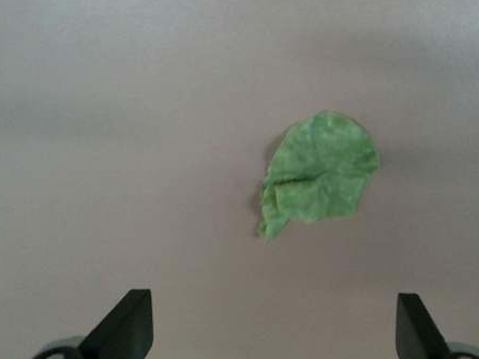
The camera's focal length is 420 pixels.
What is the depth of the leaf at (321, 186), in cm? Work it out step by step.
Actual size ≈ 10.0 cm
Endpoints: (271, 159), (356, 205)
Apparent size = √((356 − 271)² + (205 − 159)²) = 97 px
Depth = focal length × actual size ÷ apparent size = 420 × 10.0 ÷ 97 = 43.3 cm
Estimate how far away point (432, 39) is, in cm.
38.9
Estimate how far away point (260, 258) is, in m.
0.45
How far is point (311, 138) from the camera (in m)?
0.41
